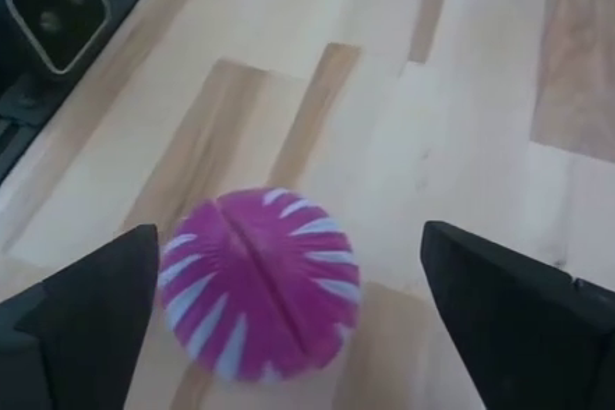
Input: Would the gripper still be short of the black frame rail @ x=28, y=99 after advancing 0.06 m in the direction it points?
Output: yes
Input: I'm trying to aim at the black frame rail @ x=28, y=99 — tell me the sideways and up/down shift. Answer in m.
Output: 0.105 m left, 0.013 m up
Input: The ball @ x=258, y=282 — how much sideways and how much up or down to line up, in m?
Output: 0.008 m left, 0.008 m down
